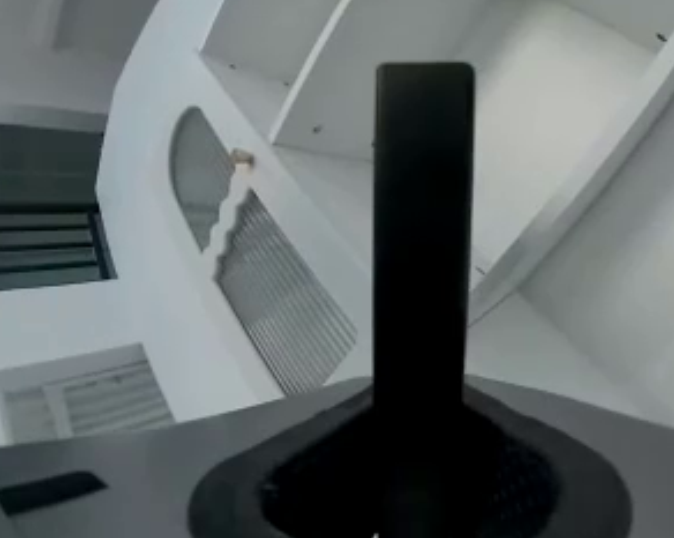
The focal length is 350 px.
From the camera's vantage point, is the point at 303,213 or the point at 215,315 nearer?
the point at 303,213

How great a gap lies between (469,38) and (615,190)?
0.329 meters

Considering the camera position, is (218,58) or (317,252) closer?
(317,252)

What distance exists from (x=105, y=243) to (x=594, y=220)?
2.716 meters

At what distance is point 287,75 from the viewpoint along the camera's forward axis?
2.224 ft

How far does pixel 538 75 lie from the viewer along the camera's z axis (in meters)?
0.384

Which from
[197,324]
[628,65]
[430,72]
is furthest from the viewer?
[197,324]

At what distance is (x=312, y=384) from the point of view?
0.427m

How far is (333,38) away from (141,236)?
1576mm

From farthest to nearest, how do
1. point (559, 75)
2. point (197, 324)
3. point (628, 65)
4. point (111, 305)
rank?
point (111, 305) > point (197, 324) > point (559, 75) > point (628, 65)

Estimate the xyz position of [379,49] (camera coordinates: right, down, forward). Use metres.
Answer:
(0.045, -0.281, 0.393)

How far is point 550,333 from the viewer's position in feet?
1.335

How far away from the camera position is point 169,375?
5.305 feet

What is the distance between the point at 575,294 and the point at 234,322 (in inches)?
19.13

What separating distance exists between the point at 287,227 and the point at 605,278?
0.413m

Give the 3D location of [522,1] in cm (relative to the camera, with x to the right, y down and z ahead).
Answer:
(26.2, -39.9, 37.1)

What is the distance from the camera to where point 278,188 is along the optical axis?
0.408 metres

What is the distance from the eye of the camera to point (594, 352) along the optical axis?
15.76 inches

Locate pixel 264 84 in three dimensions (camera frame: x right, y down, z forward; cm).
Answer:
(-14.8, -33.5, 60.2)

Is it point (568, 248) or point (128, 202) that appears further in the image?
point (128, 202)

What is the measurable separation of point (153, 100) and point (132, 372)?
1524 mm

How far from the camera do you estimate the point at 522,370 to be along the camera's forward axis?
1.031 ft

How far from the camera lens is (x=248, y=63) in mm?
616
